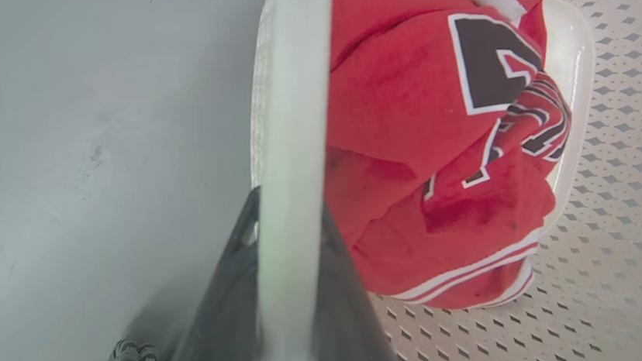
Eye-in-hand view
Question: How far into the scene is pixel (177, 255), counting from the camera in cm?
Answer: Around 44.9 cm.

Question: How far into the scene is pixel (160, 128), counting from the camera in cm?
Answer: Around 40.8 cm.

Question: How far into the scene is pixel (184, 225), counting from the camera in cm?
Answer: Around 44.1 cm.

Question: How far into the scene is pixel (388, 103), counting from the camera in cm?
Answer: Around 17.7 cm.

Question: How far into the scene is pixel (117, 80), counting from the camera in cm?
Answer: Around 38.6 cm.

Question: How far into the scene is pixel (446, 118), counting from the camera in cm?
Answer: Around 17.4 cm.

Question: Less than 80 cm between the lens and pixel (136, 201)? Return a boolean.
Answer: true

Question: If you stretched a string from pixel (136, 201) straight to pixel (446, 118), how long would it be in cm?
Answer: Somewhere around 36.4 cm.

